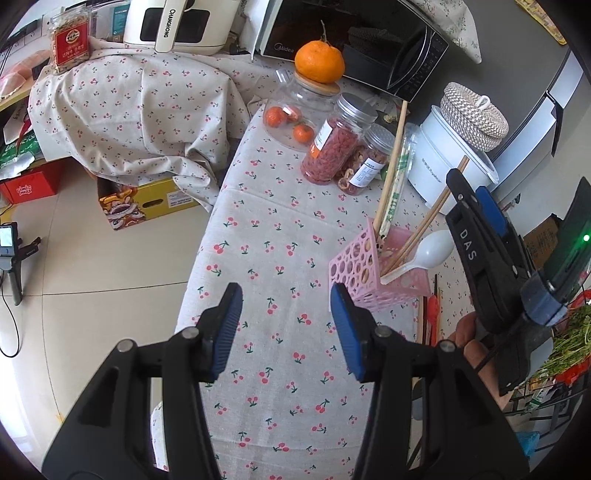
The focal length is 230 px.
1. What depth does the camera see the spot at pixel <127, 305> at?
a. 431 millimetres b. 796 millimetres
a
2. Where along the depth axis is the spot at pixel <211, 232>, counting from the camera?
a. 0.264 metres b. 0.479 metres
a
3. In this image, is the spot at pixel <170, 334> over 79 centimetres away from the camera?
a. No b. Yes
a
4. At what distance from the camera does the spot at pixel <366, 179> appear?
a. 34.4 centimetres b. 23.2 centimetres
a
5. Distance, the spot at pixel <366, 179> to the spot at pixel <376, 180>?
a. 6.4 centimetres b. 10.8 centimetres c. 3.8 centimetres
b
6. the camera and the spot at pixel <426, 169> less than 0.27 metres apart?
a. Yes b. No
b
